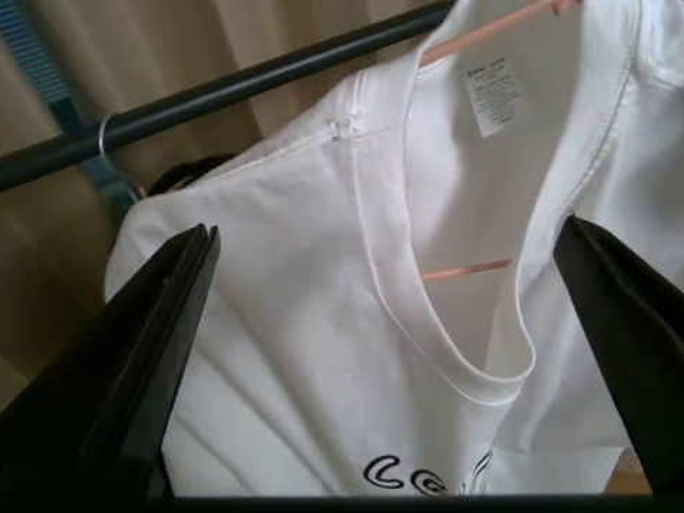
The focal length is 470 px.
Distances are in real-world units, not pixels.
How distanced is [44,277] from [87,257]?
0.058 meters

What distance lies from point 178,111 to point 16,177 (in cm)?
12.7

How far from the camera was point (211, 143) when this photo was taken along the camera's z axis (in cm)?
63.7

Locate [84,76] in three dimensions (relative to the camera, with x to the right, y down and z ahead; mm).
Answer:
(-279, -196, 505)

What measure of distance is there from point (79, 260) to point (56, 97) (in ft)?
0.768

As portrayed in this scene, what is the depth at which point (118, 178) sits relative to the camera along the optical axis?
591 mm

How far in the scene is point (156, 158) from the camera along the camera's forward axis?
607mm

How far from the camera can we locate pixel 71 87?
50.3 centimetres

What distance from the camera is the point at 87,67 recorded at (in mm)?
503

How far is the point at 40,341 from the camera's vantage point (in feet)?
2.148

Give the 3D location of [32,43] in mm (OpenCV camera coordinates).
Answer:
(-305, -210, 459)

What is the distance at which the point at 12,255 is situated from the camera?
0.587 metres

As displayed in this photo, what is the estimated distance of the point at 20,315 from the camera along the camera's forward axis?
622mm

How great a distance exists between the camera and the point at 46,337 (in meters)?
0.660

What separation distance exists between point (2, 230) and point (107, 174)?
13.8 centimetres

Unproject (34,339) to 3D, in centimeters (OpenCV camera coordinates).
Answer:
(-42.8, 11.6, 64.9)
